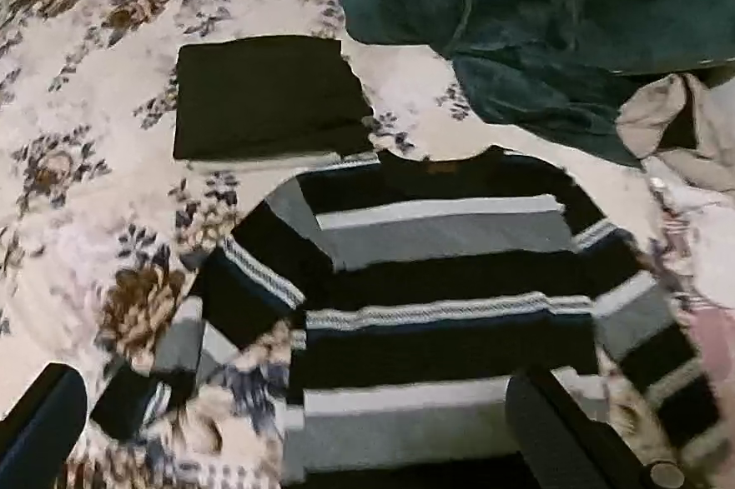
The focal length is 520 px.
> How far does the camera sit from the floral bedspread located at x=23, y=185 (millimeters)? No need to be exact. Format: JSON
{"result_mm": 843}
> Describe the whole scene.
Several pieces of clothing or cloth lie on a pale surface covered with a floral pattern. A striped long-sleeved top is laid out in the middle, with a dark cloth item beyond it and dark teal and beige fabric at the upper right. Two dark gripper fingers reach in from the bottom of the view.
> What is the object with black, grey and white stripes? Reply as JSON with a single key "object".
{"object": "long-sleeved sweater"}
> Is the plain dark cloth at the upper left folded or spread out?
The plain dark cloth is folded into a neat, roughly rectangular shape.
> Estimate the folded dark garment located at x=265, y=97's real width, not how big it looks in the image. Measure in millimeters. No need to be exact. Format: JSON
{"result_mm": 302}
